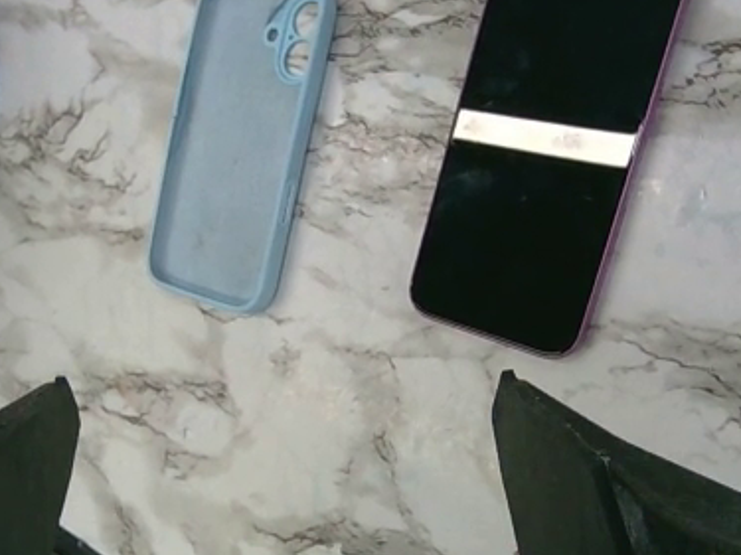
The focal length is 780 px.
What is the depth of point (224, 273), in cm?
36.5
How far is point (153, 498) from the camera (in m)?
0.394
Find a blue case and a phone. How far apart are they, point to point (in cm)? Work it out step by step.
Blue case: at (251, 87), depth ≈ 35.8 cm
Phone: at (579, 18), depth ≈ 27.4 cm
Difference in the image plane ≈ 12.3 cm
Depth difference = 35.8 - 27.4 = 8.4 cm
Distance = √(difference in the image plane² + depth difference²) = √(12.3² + 8.4²) = 14.9 cm
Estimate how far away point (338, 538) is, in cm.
33.6
